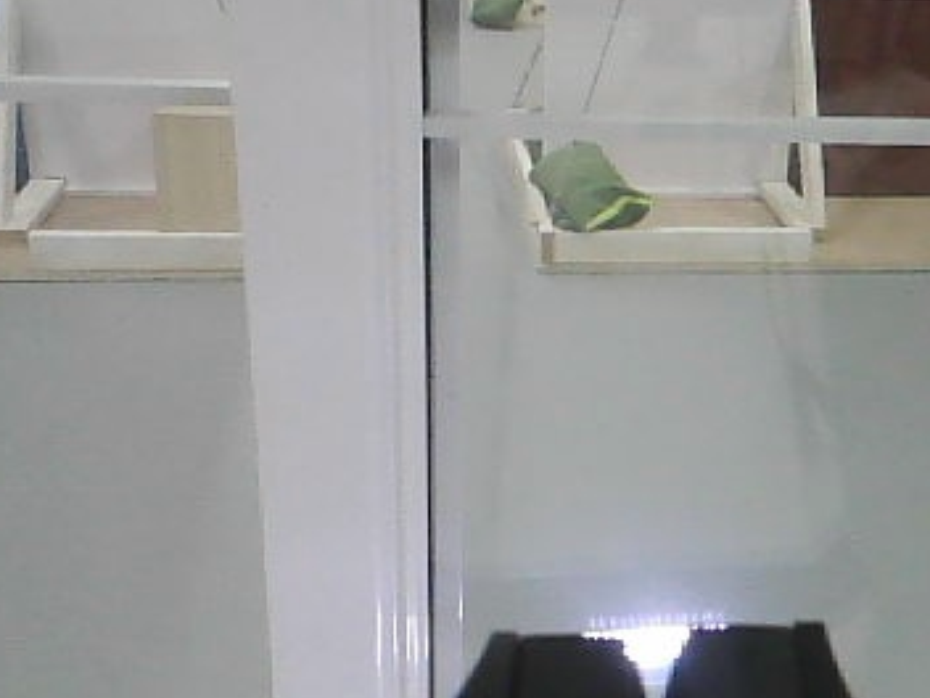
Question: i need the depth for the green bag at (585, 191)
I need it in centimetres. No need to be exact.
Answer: 58 cm.

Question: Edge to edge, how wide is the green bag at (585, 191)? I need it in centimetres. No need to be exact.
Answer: 4 cm.

